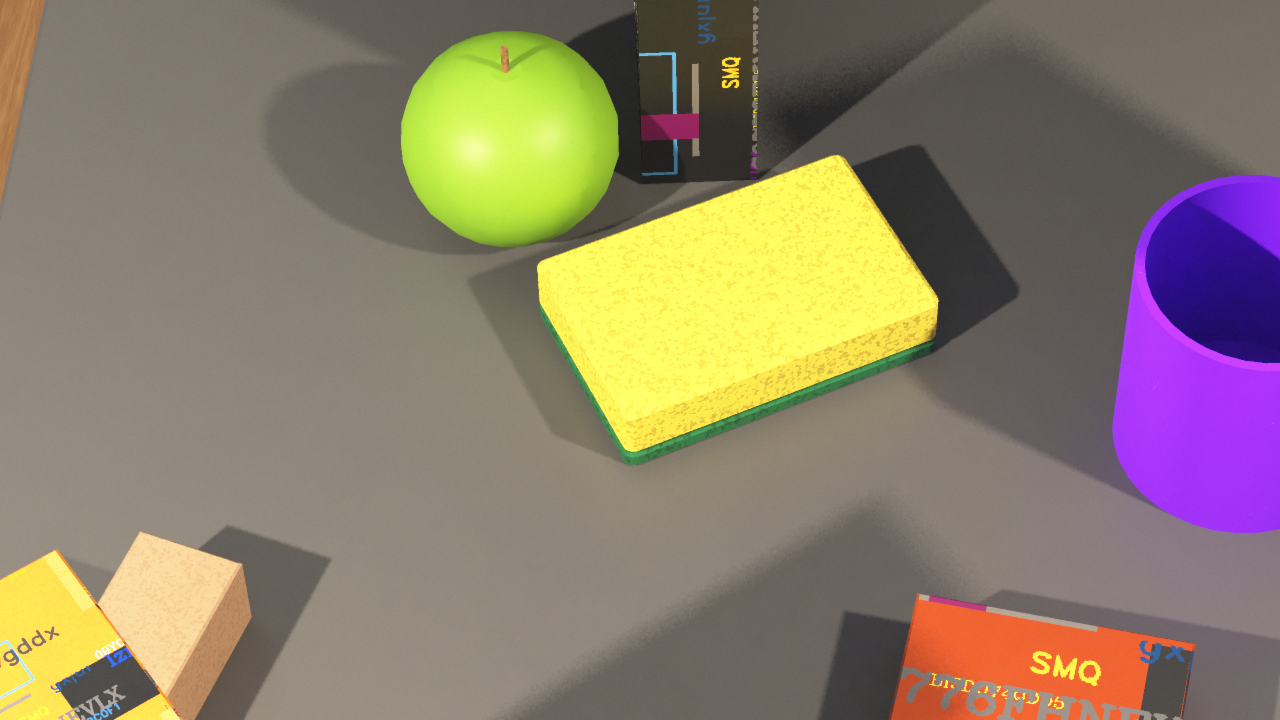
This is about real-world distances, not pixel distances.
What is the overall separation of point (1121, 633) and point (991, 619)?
39 mm

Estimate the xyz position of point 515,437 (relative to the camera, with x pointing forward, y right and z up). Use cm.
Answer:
(117.3, -4.0, -2.5)

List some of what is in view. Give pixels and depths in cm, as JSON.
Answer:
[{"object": "sponge", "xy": [736, 308], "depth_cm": 117.0}]

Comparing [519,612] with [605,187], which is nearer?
[519,612]

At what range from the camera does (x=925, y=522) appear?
45.24 inches

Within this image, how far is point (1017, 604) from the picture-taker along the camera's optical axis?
112.9 cm

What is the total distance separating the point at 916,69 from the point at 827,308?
0.135 meters

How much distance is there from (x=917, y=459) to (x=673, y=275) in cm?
9.8

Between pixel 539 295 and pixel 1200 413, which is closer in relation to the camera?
pixel 1200 413

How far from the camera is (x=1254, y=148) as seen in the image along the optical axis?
1243 millimetres

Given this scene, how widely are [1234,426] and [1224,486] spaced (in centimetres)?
3.0

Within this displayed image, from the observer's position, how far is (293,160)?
1.247 metres

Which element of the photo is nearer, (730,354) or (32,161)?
(730,354)

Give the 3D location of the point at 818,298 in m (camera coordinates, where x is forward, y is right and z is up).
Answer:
(1.172, 0.057, 0.020)

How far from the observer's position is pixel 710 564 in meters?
1.141

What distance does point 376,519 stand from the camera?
1.153m

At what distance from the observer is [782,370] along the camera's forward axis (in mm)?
1160

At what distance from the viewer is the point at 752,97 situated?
3.954 feet
